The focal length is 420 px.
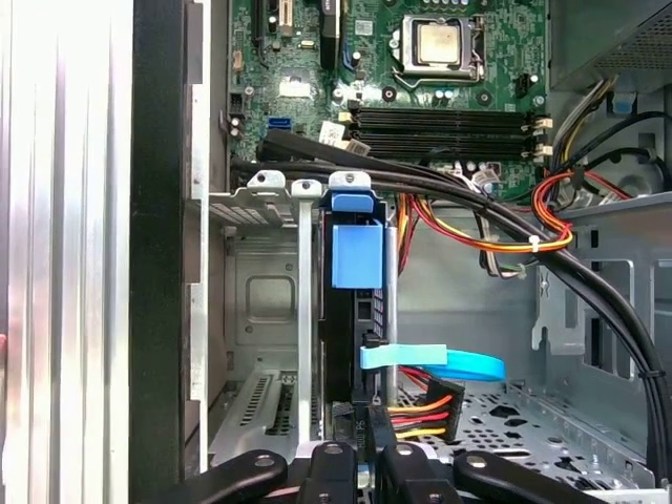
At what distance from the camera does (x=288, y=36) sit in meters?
0.31

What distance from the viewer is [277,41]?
0.31 meters

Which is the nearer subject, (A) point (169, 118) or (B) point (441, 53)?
(A) point (169, 118)

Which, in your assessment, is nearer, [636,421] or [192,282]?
[192,282]

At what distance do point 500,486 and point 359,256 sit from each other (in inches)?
3.81

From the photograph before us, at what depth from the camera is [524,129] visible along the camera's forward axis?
1.033 ft

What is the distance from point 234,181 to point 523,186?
0.722 feet

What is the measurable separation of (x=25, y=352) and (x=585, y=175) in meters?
0.43

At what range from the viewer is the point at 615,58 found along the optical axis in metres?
0.28

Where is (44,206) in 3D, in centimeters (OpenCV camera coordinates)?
(-22.3, -3.9, 31.5)

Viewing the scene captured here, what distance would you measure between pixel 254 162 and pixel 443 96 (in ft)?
0.50

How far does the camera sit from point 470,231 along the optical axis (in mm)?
332

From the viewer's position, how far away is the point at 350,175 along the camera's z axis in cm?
17.1

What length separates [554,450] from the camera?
0.22m

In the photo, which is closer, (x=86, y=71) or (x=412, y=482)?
(x=412, y=482)

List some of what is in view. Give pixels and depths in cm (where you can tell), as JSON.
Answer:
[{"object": "disk", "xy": [357, 316], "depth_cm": 17.6}, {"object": "red-yellow-black power plug", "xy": [425, 411], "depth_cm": 17.2}, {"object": "blue data cable", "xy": [437, 363]}, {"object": "metal drive cage", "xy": [263, 306], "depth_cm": 32.0}]

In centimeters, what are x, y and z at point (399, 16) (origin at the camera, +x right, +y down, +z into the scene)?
(4.9, -18.6, 31.7)

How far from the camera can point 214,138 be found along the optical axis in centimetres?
26.6
